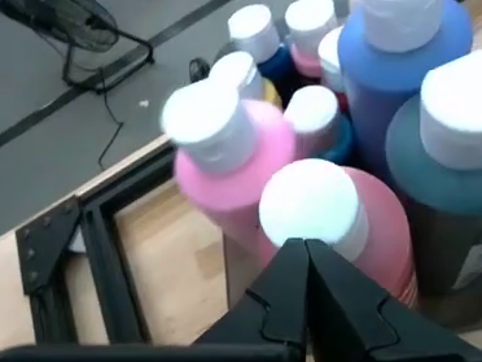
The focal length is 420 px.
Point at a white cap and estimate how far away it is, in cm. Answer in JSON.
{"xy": [476, 91], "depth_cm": 10.1}
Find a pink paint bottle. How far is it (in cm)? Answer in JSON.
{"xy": [309, 13], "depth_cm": 20.9}
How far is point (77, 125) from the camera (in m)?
1.59
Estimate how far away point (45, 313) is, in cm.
29.2
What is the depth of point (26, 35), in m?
1.91
